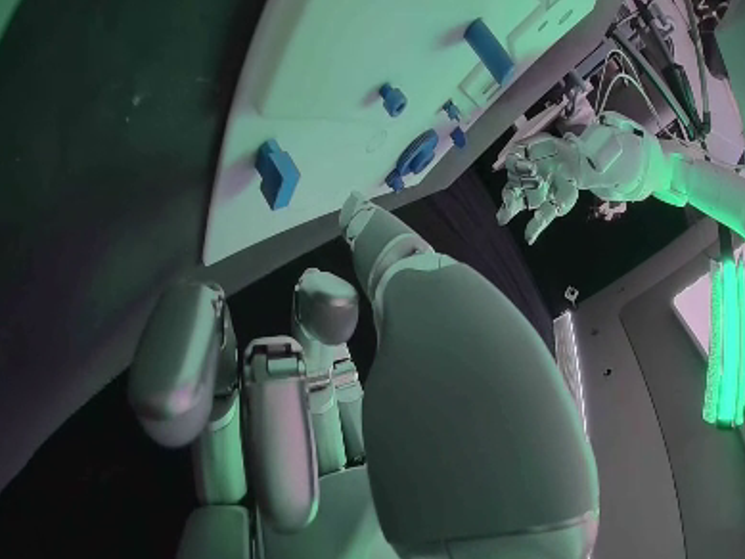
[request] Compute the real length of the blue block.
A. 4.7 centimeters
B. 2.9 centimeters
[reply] B.
